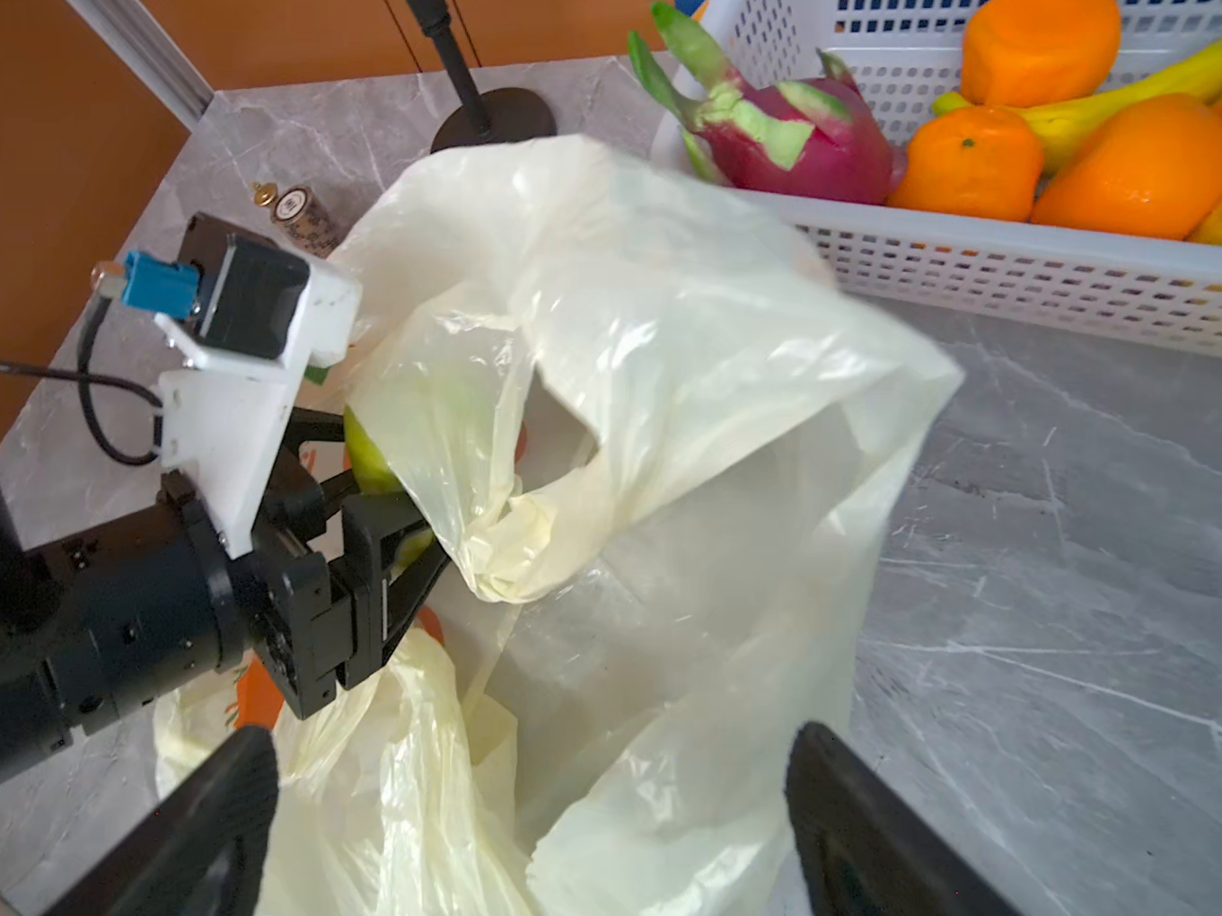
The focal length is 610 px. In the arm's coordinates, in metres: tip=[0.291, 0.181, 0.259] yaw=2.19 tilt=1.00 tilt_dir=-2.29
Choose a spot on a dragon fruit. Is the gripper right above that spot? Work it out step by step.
Dragon fruit: at (797, 139)
Spot straight below the gripper: (689, 753)
Gap right in the image ≈ 0.097 m
Gap up in the image ≈ 0.249 m
Image right, in the arm's axes = (cos(yaw), sin(yaw)) = (cos(2.19), sin(2.19)) = (-0.580, 0.814)
Image up, in the arm's axes = (-sin(yaw), cos(yaw)) = (-0.814, -0.580)
Move = gap right × image right + gap up × image up = 0.097 × (-0.580, 0.814) + 0.249 × (-0.814, -0.580) = (-0.259, -0.065) m
Target = tip + move = (0.291, 0.181) + (-0.259, -0.065) = (0.032, 0.116) m
Distance to move = √((-0.259)² + (-0.065)²) = 0.267 m
Lined up (within 0.02 m)? 0.267 ≥ 0.02, so no
